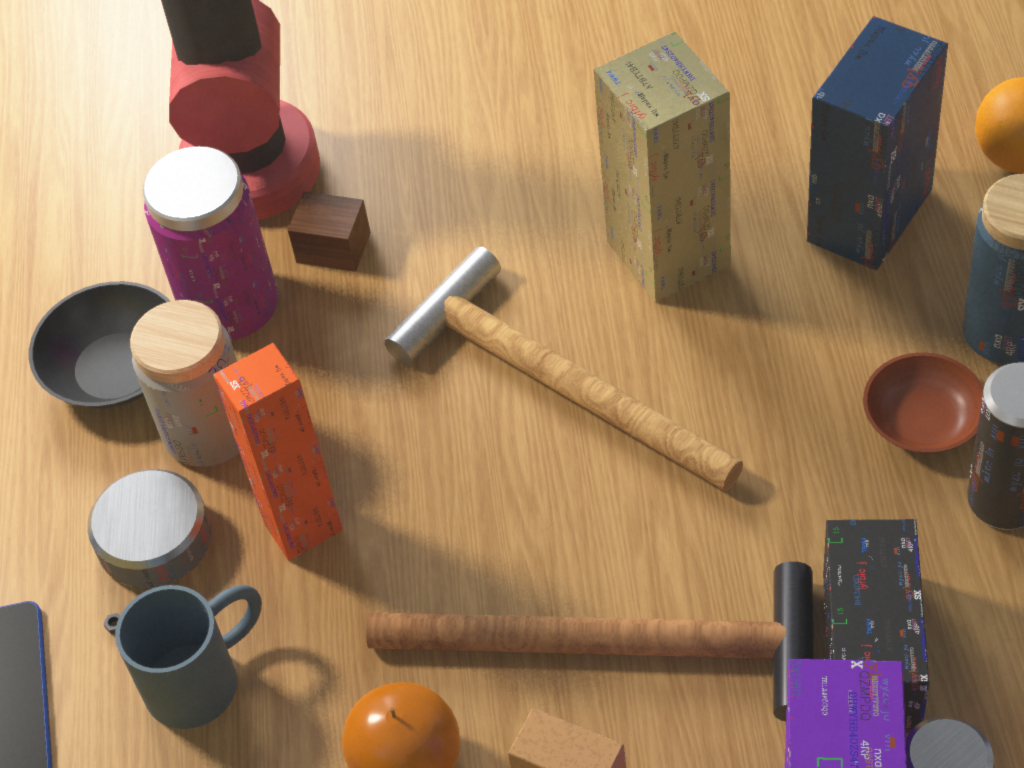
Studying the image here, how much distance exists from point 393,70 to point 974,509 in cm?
64.2

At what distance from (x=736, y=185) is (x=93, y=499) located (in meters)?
0.564

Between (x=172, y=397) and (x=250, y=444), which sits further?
(x=172, y=397)

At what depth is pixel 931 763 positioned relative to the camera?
1.245 m

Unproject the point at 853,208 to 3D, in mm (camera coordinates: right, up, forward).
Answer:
(258, 132, 1593)

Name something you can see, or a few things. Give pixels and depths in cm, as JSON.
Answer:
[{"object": "box", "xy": [279, 450], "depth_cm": 142.7}, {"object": "bowl", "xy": [92, 344], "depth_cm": 165.4}]

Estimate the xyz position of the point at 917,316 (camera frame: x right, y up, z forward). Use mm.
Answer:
(308, 51, 1605)

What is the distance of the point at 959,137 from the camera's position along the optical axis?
1.707 metres

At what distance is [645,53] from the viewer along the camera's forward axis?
1.522 meters

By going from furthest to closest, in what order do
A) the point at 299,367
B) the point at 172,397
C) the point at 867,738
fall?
the point at 299,367 > the point at 172,397 > the point at 867,738

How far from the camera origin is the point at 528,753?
135.7 centimetres

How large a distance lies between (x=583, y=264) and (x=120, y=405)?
0.376 metres

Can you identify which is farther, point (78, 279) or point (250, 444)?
point (78, 279)

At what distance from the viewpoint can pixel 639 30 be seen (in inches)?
71.26

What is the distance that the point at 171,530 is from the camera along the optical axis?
1.508 m

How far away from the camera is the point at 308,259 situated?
5.518ft

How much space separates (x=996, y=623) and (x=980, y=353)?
0.736 feet

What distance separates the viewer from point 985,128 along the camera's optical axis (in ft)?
5.402
